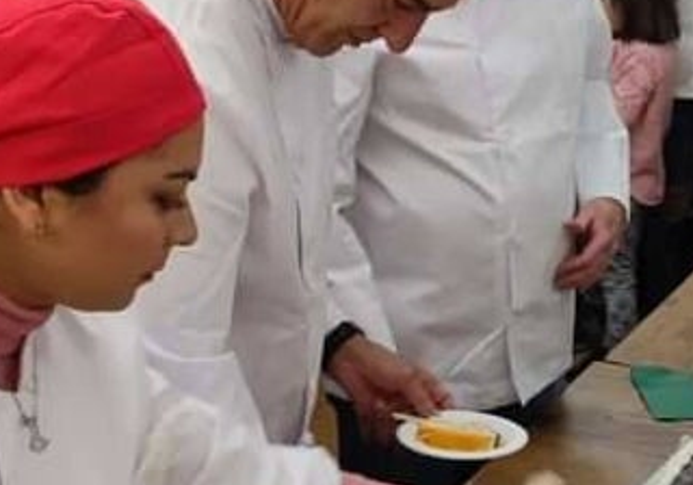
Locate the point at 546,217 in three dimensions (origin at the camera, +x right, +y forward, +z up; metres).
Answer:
(0.30, 2.13, 0.04)

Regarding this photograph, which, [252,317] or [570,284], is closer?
[252,317]

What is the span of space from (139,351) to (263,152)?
0.87ft

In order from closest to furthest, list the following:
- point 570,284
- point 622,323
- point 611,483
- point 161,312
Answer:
point 161,312
point 611,483
point 570,284
point 622,323

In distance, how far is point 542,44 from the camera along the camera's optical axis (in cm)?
212

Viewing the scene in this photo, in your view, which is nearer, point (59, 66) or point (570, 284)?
point (59, 66)

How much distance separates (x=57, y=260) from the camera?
111 centimetres

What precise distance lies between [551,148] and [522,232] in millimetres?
141

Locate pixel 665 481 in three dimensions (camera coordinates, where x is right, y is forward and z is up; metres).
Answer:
(0.40, 1.76, -0.30)

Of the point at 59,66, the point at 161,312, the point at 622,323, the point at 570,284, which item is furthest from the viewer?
the point at 622,323

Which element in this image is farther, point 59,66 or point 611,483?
point 611,483

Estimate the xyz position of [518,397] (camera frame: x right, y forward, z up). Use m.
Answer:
(0.26, 2.13, -0.23)

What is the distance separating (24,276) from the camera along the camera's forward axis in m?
1.12

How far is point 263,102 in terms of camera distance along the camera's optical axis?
1503 mm

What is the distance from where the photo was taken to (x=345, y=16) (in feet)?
4.90

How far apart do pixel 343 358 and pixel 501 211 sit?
0.37m

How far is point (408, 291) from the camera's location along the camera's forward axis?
208 centimetres

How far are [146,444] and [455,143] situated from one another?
0.85m

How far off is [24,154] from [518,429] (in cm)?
93

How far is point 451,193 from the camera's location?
80.6 inches

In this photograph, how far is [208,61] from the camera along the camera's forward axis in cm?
144

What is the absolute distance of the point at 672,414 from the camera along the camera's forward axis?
2.01m

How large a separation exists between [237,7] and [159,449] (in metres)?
0.46
